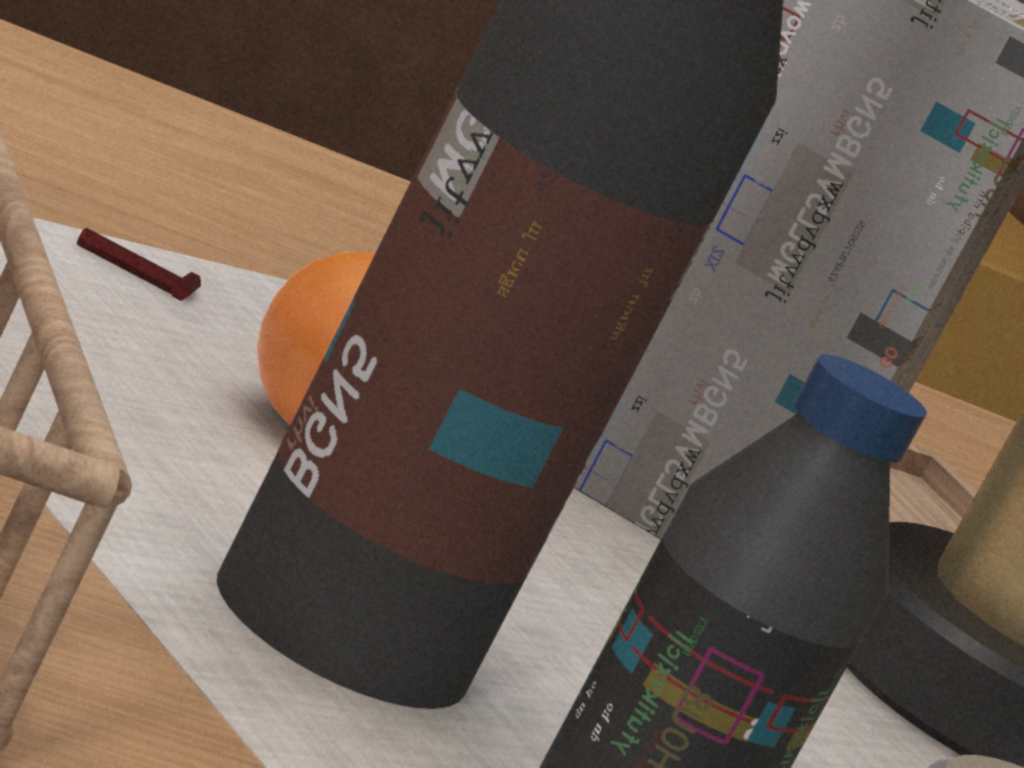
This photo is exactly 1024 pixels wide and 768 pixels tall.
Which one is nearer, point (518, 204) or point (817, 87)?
point (518, 204)

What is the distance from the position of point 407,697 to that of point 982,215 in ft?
0.981

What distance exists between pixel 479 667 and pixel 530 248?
131 millimetres

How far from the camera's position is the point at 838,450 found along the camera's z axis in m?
0.835

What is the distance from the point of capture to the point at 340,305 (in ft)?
3.449

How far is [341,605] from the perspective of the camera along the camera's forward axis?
2.968 feet

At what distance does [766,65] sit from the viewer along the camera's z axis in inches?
34.70

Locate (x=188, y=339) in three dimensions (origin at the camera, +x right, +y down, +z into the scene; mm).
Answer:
(-105, -14, 1117)

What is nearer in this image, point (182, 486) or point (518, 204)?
point (518, 204)

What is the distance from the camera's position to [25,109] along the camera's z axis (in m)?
1.276

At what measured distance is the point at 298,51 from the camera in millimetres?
3756

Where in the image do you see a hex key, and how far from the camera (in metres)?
(139, 265), 1.150 metres

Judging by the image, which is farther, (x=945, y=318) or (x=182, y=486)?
(x=945, y=318)

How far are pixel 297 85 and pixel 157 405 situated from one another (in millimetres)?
2740

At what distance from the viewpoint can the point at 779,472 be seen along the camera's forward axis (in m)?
0.836

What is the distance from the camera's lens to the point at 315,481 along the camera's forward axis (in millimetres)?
906

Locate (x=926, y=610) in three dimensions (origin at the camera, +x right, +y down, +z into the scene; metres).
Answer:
(0.133, 0.073, 1.102)
